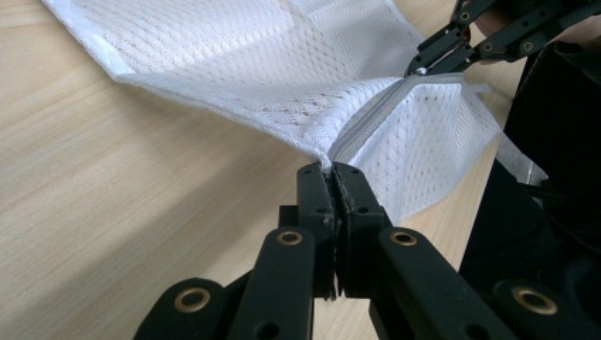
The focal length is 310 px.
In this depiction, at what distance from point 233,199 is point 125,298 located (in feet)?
0.205

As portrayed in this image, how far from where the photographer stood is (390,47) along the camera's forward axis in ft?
0.935

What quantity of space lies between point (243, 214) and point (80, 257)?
7.0 centimetres

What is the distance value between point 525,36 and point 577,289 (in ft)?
0.897

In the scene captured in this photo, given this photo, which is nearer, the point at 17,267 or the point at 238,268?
the point at 17,267

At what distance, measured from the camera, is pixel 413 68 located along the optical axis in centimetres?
20.4

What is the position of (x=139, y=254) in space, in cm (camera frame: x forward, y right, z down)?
(13.0, -6.8, 3.6)

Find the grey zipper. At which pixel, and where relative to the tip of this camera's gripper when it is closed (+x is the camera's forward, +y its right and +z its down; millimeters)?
(369, 123), offset (51, 27, -32)

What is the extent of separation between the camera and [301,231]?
74mm

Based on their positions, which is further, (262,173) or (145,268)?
(262,173)

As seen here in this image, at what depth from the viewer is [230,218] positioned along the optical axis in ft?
0.504

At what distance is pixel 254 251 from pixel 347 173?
0.075m

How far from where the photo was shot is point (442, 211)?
231mm

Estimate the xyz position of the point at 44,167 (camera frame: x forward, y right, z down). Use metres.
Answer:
(0.126, -0.106, -0.001)

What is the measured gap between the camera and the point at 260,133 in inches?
7.16

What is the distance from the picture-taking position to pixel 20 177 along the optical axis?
12.1cm

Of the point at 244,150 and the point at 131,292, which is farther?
the point at 244,150

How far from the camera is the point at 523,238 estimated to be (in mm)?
353
